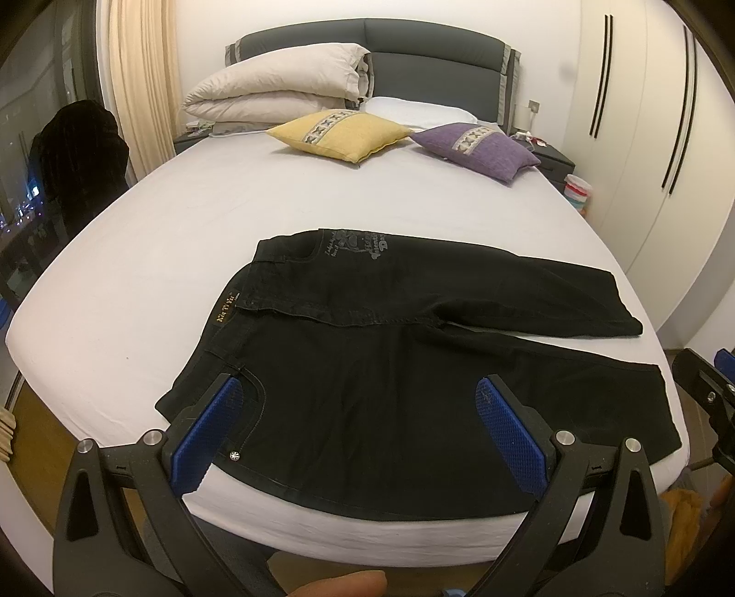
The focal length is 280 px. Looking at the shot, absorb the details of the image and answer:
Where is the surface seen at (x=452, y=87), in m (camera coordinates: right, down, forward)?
(0.509, -1.192, 1.205)

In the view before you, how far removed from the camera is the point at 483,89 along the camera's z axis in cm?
119.1

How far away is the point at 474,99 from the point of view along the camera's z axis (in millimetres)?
1238

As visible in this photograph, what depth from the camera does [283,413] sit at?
0.275 m

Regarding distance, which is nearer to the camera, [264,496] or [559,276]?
[264,496]

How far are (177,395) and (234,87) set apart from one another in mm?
1191

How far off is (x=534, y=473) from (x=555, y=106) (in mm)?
2227

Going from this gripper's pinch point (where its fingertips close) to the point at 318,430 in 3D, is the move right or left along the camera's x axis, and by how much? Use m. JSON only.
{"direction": "left", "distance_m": 0.043}

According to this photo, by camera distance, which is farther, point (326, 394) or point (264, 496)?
point (326, 394)

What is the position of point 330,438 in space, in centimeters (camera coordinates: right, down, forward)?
(-3.1, 13.8, 26.0)

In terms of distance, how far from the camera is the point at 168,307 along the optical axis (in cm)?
38.7

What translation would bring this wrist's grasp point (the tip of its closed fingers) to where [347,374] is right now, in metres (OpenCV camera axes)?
(-0.015, 0.047, 0.179)

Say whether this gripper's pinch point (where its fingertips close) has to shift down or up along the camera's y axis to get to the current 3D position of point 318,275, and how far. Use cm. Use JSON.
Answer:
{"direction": "up", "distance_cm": 7.1}

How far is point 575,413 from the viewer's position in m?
0.258

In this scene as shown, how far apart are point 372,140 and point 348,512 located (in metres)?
0.842

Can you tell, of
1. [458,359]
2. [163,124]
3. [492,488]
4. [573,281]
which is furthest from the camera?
[163,124]

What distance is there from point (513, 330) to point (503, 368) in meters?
0.067

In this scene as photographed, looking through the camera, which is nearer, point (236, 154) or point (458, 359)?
point (458, 359)

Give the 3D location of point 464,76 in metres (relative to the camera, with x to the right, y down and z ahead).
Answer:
(0.576, -1.257, 1.157)

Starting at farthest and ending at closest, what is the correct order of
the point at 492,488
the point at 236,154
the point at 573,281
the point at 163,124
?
the point at 163,124, the point at 236,154, the point at 573,281, the point at 492,488

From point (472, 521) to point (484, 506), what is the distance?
0.020 metres

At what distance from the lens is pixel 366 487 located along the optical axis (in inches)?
8.93

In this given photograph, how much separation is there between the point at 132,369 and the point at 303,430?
0.275 meters

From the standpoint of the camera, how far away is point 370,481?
0.231 m

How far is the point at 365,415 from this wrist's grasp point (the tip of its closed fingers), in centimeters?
17.0

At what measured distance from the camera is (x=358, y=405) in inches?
11.21

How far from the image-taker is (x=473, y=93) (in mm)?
1214
